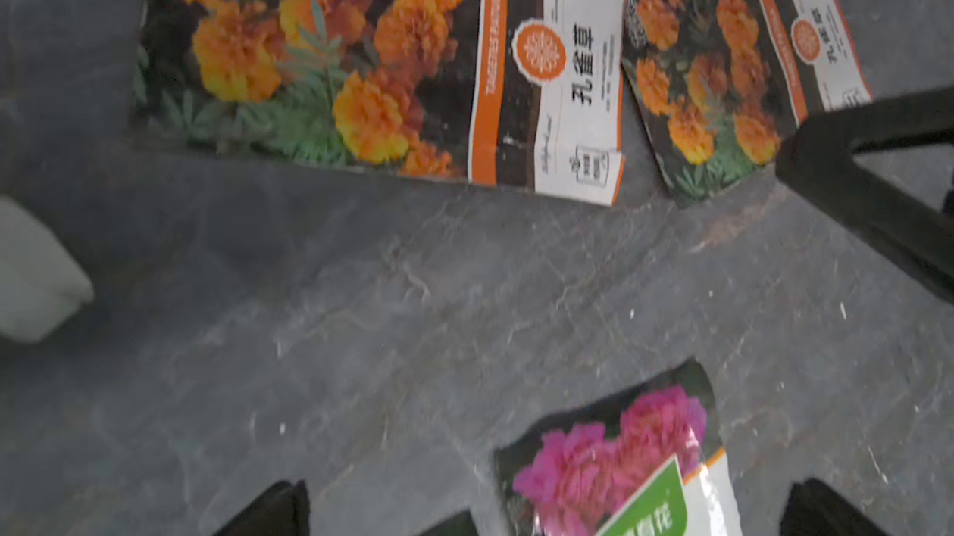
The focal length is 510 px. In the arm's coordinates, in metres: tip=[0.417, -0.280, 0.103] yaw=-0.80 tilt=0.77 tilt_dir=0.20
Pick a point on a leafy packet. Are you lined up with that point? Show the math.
Leafy packet: at (617, 476)
Where the gripper would land if lowered vertically: (417, 404)
Error right in the image ≈ 0.080 m
Error up in the image ≈ -0.033 m
Image right, in the arm's axes = (cos(yaw), sin(yaw)) = (cos(-0.80), sin(-0.80)) = (0.697, -0.717)
Image up, in the arm's axes = (-sin(yaw), cos(yaw)) = (0.717, 0.697)
Move = error right × image right + error up × image up = 0.080 × (0.697, -0.717) + (-0.033) × (0.717, 0.697) = (0.032, -0.080) m
Goal = tip + move = (0.417, -0.280) + (0.032, -0.080) = (0.449, -0.360) m
Distance to move = √(0.032² + (-0.080)²) = 0.086 m
Lined up (within 0.02 m)? 0.086 ≥ 0.02, so no
